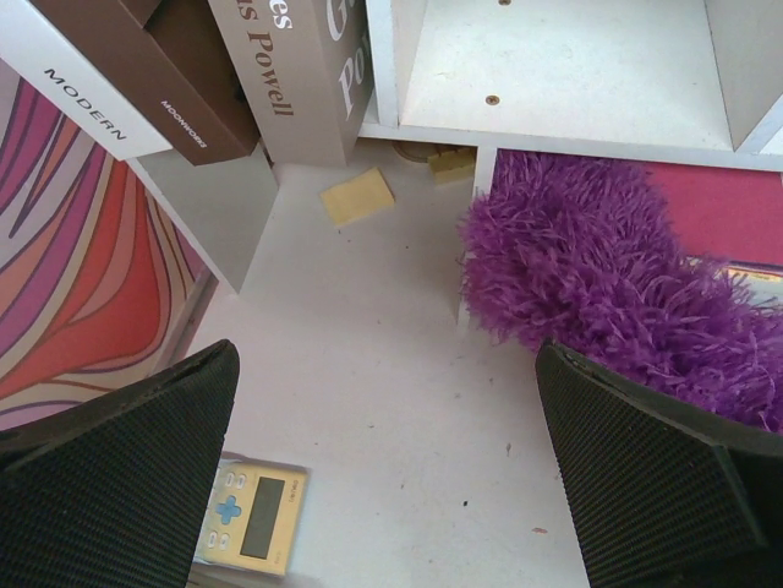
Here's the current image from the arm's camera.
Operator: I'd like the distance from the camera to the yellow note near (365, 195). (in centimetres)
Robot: Maybe 55.9cm.
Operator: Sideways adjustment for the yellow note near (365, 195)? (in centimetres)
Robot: Best guess: 2.8cm left.
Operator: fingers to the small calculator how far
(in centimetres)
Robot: About 31.4cm.
